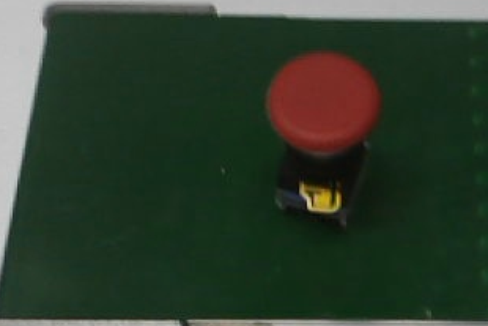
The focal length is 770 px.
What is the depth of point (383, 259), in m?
0.32
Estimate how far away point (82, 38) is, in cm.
35.2
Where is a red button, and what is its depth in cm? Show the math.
Location: (323, 100)
Endpoints: (274, 127), (372, 78)
Apparent span = √((372 − 274)² + (127 − 78)²) = 110 px
Actual span ≈ 3.8 cm
Distance from the camera = focal length × actual span ÷ apparent span = 770 × 3.8 ÷ 110 = 26.6 cm
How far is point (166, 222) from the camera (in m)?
0.32
